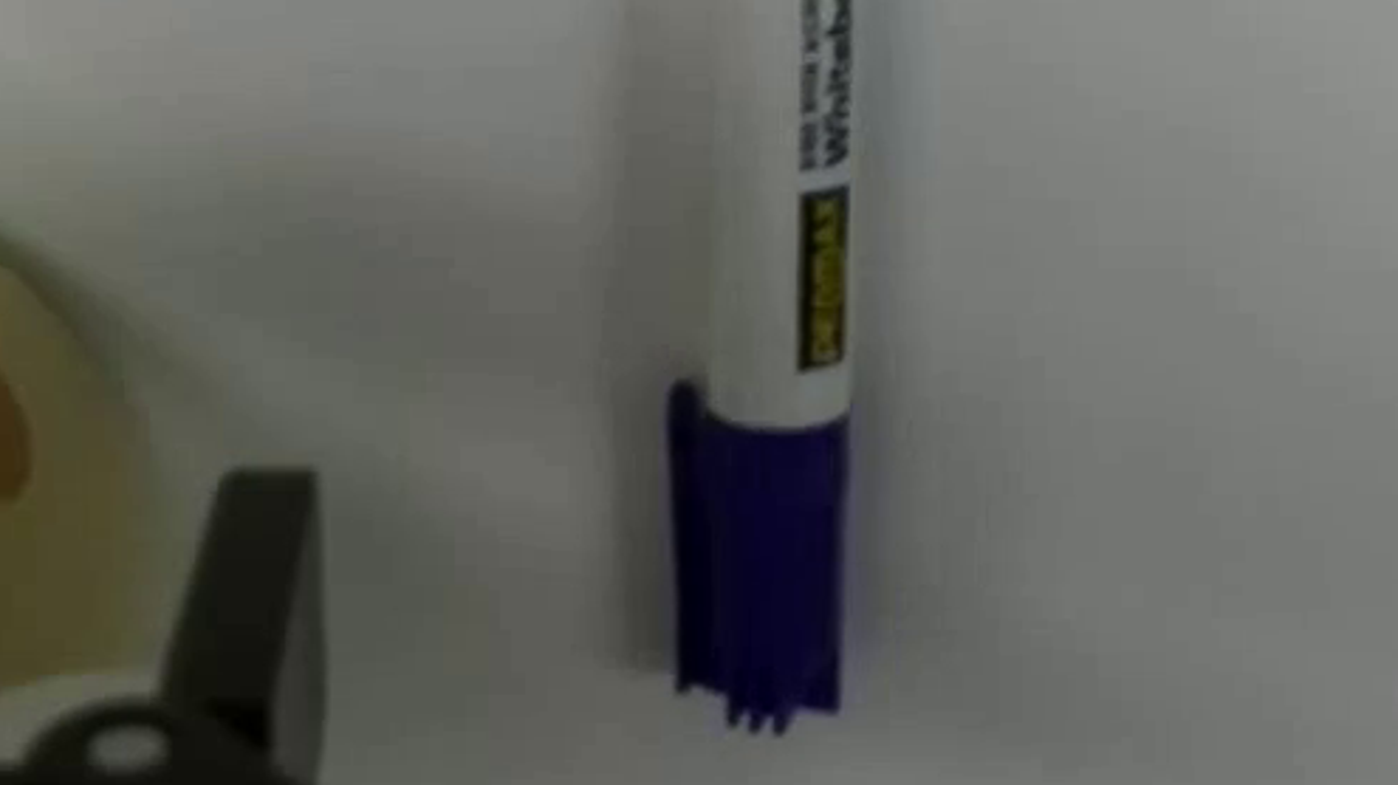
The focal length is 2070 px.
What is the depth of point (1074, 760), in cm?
25.1
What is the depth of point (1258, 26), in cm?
22.1
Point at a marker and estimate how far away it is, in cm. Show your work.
Location: (758, 422)
Opposite edges: (711, 96), (861, 102)
Size in pixels = sqrt((861 - 711)^2 + (102 - 96)^2) = 150 px
True size ≈ 1.5 cm
Distance = focal length * true size / size in pixels = 2070 * 1.5 / 150 = 20.7 cm
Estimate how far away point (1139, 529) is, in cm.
24.1
